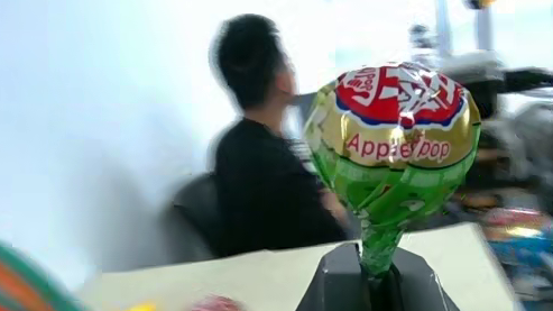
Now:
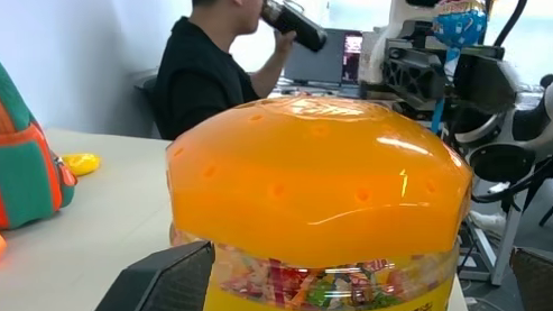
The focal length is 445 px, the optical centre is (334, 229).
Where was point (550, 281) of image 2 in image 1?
on the gripper
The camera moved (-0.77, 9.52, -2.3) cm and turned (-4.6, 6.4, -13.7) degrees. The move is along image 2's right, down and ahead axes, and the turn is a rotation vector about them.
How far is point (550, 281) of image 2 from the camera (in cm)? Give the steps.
In image 1: it moves with the camera, so can't triangulate
Estimated depth ≈ 8.6 cm
